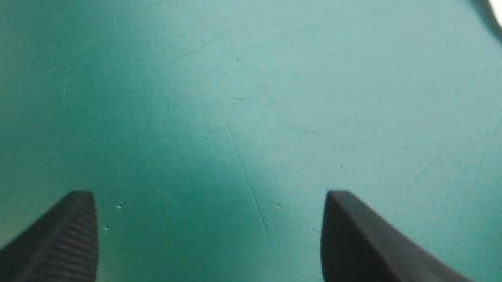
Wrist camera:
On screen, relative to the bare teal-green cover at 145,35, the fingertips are lower.
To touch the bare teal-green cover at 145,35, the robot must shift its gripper 37mm left, 6mm up and 180mm forward.
